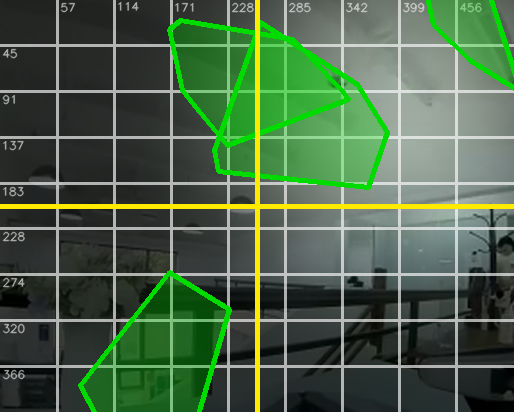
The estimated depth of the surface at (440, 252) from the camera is 14.3 ft.
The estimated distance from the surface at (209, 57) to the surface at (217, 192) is 12.0 ft.
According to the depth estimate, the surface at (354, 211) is 13.9 ft from the camera.
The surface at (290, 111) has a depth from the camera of 14.4 ft.
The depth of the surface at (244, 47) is 10.7 ft.
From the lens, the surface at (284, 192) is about 19.5 ft away.
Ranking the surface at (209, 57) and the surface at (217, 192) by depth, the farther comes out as the surface at (217, 192).
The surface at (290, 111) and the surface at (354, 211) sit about 6.4 ft from each other.
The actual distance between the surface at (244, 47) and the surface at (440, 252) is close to 15.4 ft.
